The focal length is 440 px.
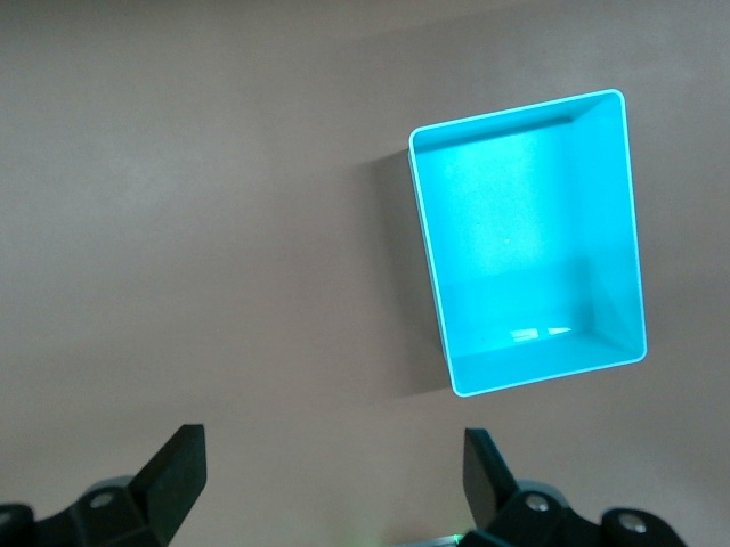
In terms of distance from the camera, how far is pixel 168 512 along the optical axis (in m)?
0.122

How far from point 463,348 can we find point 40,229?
60.2cm

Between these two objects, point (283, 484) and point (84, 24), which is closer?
point (84, 24)

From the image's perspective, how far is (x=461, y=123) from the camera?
0.493 m

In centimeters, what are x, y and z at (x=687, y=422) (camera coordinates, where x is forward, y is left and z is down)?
(65.9, -48.2, 22.2)

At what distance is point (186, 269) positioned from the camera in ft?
1.976

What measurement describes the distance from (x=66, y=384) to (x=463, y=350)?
0.570 m

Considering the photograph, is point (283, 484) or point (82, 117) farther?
point (283, 484)

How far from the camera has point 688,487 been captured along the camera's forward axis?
67.7 centimetres

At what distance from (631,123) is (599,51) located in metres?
0.103

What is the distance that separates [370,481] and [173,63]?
25.28 inches

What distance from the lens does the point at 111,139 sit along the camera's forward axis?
571 mm

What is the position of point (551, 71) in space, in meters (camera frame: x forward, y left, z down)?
(0.571, -0.239, -0.266)

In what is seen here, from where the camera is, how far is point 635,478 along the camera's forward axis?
672 millimetres

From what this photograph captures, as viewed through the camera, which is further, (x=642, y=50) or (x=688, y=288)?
(x=688, y=288)

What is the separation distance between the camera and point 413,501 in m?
0.670

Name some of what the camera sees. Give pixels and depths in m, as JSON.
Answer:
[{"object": "bin", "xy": [609, 228], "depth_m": 0.557}]

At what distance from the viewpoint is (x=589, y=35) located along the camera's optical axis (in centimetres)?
56.4
